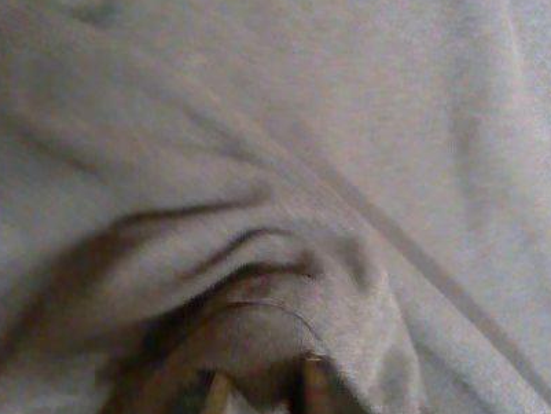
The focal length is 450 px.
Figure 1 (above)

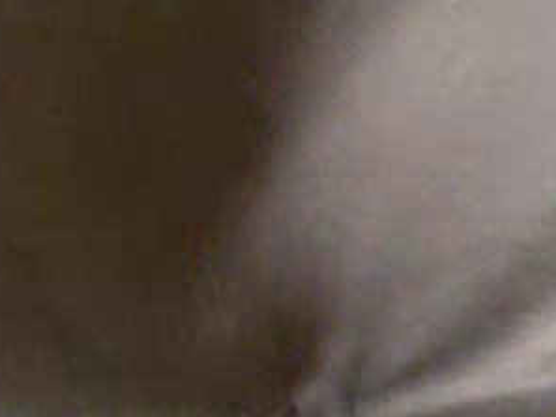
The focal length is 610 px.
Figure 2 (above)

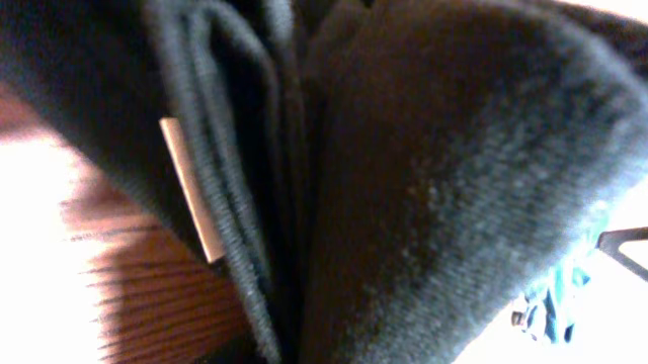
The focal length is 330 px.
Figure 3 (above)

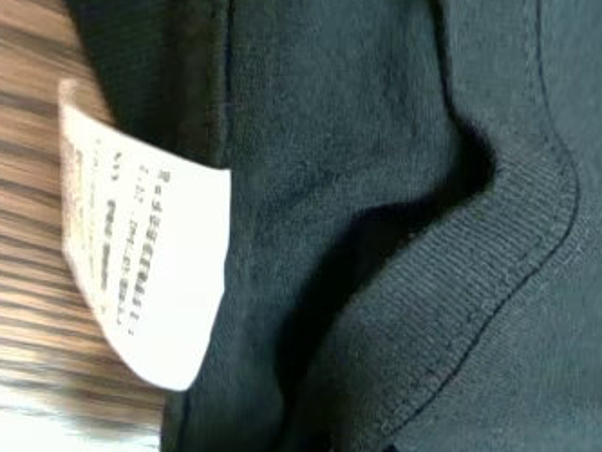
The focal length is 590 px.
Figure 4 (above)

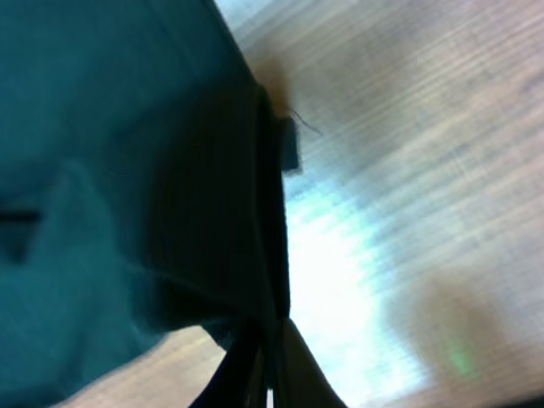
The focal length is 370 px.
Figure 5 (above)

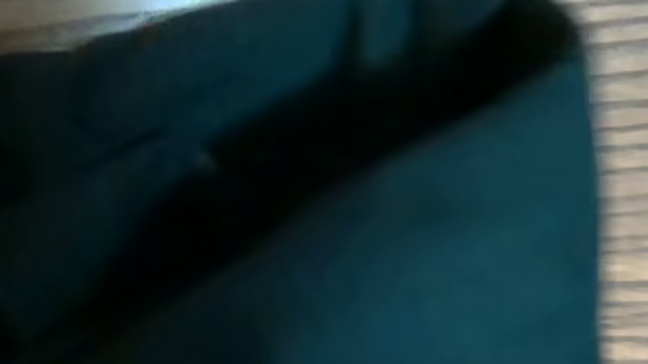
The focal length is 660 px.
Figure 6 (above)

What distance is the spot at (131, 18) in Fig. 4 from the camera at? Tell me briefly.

Approximately 97 mm.

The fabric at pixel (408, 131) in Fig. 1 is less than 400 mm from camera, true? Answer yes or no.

Yes

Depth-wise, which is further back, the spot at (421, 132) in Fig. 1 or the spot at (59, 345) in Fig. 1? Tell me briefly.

Farther: the spot at (421, 132) in Fig. 1

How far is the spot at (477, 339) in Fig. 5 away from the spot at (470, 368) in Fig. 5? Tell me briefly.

approx 25 mm

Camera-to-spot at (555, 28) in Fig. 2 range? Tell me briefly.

Roughly 77 mm.

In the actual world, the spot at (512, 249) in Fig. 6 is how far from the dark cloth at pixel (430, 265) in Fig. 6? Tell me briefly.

Straight line: 28 mm.

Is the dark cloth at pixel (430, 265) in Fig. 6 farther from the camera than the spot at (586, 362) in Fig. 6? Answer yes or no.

No

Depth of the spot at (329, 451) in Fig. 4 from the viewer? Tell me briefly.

Somewhere near 85 mm.

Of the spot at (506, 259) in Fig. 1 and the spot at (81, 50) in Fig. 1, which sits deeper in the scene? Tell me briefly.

The spot at (506, 259) in Fig. 1.

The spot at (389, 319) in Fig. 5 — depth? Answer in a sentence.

The camera is 204 mm from the spot at (389, 319) in Fig. 5.

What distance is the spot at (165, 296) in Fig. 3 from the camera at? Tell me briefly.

I'd estimate 122 mm.

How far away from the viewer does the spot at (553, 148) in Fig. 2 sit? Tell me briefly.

I'd say 85 mm.

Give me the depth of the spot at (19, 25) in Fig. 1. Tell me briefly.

119 mm.

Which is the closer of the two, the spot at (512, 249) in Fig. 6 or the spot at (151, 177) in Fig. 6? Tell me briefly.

The spot at (151, 177) in Fig. 6 sits closer.

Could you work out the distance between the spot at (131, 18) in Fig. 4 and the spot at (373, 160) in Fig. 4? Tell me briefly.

Somewhere around 46 mm.

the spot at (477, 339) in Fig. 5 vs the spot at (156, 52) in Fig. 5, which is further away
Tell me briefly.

I think the spot at (477, 339) in Fig. 5.

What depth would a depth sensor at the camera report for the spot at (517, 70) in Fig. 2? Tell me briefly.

Roughly 80 mm.

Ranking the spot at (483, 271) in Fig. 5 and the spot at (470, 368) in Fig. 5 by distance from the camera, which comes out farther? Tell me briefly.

Farther: the spot at (470, 368) in Fig. 5

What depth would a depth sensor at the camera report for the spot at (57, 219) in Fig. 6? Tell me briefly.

It's roughly 165 mm from the lens.

